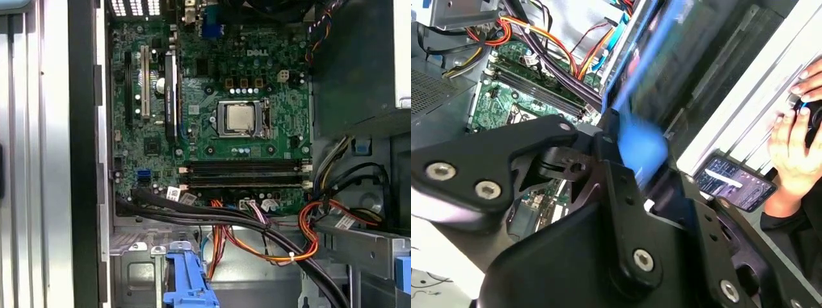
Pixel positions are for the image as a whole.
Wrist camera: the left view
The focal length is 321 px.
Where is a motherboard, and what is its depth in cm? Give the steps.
Pixel: (223, 104)
Edge pixels: (211, 28), (211, 198)
Apparent size = 198 - 28 = 170 px
True size: about 20.7 cm
Distance = focal length * true size / apparent size = 321 * 20.7 / 170 = 39.1 cm
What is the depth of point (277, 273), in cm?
41.2
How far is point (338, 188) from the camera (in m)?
0.400
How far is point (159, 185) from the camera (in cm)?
39.5
